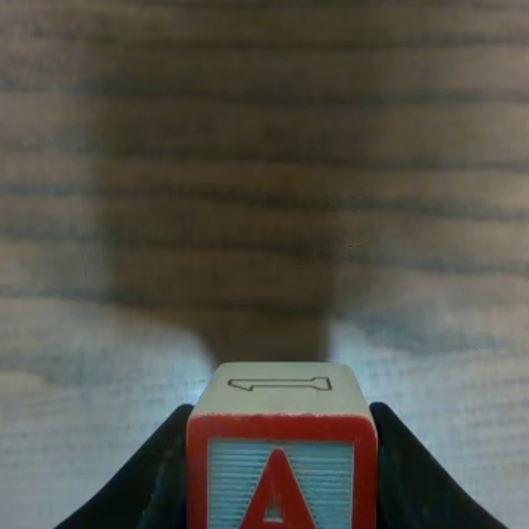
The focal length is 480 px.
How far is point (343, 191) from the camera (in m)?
0.111
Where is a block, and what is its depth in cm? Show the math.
Location: (279, 423)
Opposite edges: (187, 445), (376, 445)
Size in the image = 376 − 187 = 189 px
Physical size ≈ 2.8 cm
Depth = focal length × physical size / size in the image = 480 × 2.8 / 189 = 7.1 cm
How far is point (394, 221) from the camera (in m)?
0.113
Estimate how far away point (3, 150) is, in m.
0.104
